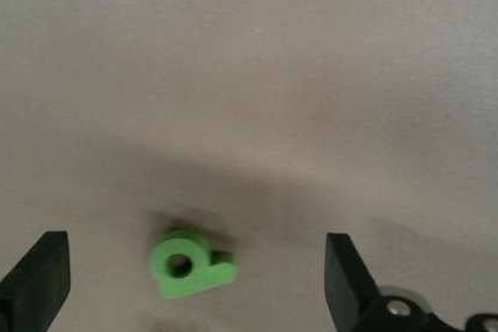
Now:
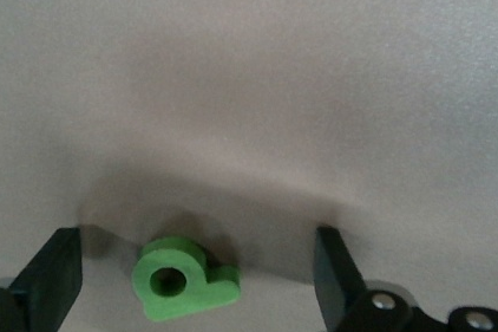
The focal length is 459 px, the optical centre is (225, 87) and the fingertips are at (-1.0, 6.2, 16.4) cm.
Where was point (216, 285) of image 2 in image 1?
[216, 267]
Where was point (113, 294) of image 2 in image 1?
[133, 276]
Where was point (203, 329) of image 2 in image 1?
[211, 306]
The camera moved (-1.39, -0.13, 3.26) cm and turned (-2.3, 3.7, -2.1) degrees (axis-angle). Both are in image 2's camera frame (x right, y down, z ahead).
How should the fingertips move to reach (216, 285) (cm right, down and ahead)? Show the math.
In image 1: (216, 267)
Lens distortion: small
Without the rotation = (216, 267) rotated by (2.3, -3.7, 2.1) degrees = (180, 246)
Disparity in y = 246 - 285 = -39 px
Pixels from centre = 246 - 87 = 159 px
Depth = (focal length × move down - pixels from centre × move ahead) / disparity = (459 × (-0.13) - 159 × 3.26) / (-39) = (-59.67 - 518.34) / (-39) = -578.01 / (-39) = 14.8 cm
Right of the camera = (x - centre x) × depth / focal length = (216 - 225) × 14.8 / 459 = -0.3 cm
Down from the camera = (y - centre y) × depth / focal length = (285 - 87) × 14.8 / 459 = 6.4 cm
Offset = (right, down, depth) - fingertips = (-0.3, 6.4, 14.8) - (-1.0, 6.2, 16.4) = (0.7, 0.2, -1.6) cm
Between the fingers? yes
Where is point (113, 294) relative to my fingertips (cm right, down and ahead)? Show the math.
In image 1: (133, 276)
Lens distortion: small
Without the rotation = (133, 276) rotated by (2.3, -3.7, 2.1) degrees = (97, 254)
Disparity in y = 254 - 294 = -40 px
Pixels from centre = 254 - 87 = 167 px
Depth = (focal length × move down - pixels from centre × move ahead) / disparity = (459 × (-0.13) - 167 × 3.26) / (-40) = (-59.67 - 544.42) / (-40) = -604.09 / (-40) = 15.1 cm
Right of the camera = (x - centre x) × depth / focal length = (113 - 225) × 15.1 / 459 = -3.7 cm
Down from the camera = (y - centre y) × depth / focal length = (294 - 87) × 15.1 / 459 = 6.8 cm
Offset = (right, down, depth) - fingertips = (-3.7, 6.8, 15.1) - (-1.0, 6.2, 16.4) = (-2.7, 0.6, -1.3) cm
Between the fingers? maybe
